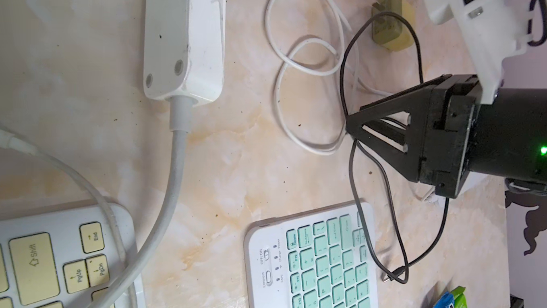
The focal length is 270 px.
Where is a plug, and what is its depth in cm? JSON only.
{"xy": [183, 65], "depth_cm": 13.2}
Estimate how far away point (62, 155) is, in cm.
13.5
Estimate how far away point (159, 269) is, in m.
0.162
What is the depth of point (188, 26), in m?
0.131
